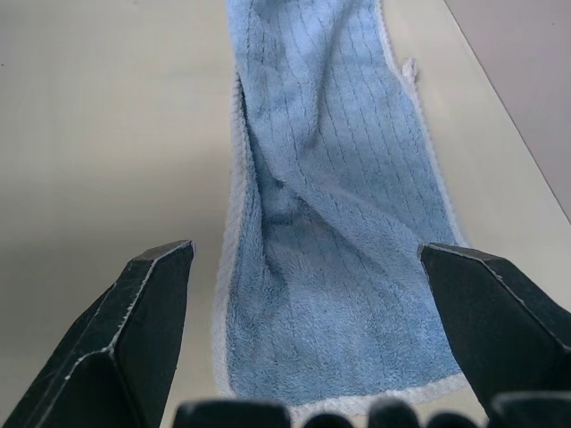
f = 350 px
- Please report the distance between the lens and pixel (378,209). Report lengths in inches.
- 8.4 inches.
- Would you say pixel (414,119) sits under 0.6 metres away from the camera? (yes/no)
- Yes.
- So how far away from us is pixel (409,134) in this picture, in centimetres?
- 24.7 centimetres.
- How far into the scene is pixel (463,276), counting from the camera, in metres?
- 0.080 metres.
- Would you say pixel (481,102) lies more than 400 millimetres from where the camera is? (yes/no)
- No.
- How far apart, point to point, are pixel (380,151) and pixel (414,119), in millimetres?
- 46 millimetres.
